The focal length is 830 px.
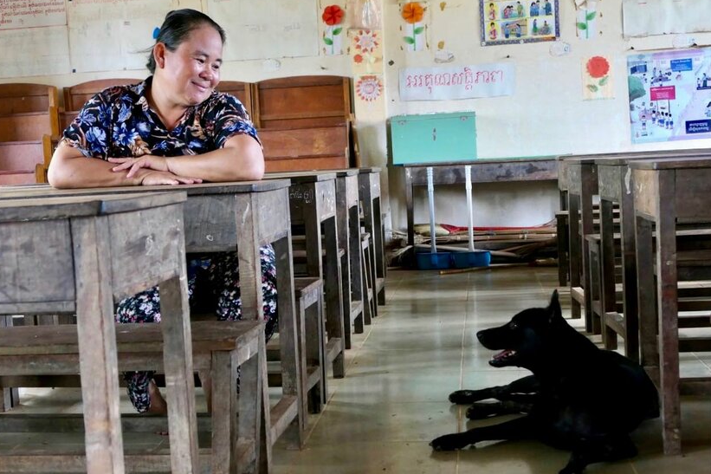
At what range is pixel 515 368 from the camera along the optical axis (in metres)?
3.17

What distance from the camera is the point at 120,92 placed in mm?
2509

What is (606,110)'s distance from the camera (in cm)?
691

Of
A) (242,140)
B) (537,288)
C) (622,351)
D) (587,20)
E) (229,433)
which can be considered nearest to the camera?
(229,433)

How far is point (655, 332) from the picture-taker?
2573mm

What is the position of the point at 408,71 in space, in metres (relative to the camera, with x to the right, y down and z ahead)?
(0.45, -1.41, 7.09)

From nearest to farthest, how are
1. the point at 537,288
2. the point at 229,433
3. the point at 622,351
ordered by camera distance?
1. the point at 229,433
2. the point at 622,351
3. the point at 537,288

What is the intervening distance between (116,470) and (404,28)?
20.6 feet

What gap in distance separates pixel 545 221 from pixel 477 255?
3.92 ft

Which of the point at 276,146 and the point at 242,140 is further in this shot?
the point at 276,146

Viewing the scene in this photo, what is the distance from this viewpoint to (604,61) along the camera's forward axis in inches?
270

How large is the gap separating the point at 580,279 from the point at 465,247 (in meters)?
1.94

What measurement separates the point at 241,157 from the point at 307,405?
82 centimetres

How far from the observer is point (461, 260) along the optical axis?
6256 mm

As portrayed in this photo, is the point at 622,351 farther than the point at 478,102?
No

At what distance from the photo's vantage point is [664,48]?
22.2 feet

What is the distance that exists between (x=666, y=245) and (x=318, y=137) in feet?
16.3

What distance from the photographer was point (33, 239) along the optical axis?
1155 mm

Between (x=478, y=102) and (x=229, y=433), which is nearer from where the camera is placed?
(x=229, y=433)

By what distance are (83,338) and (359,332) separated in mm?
2965

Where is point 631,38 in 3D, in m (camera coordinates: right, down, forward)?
(2.26, -1.63, 6.83)

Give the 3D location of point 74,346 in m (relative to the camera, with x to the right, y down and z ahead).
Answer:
(-0.66, 0.26, 1.93)

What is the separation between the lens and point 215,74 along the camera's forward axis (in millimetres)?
2467
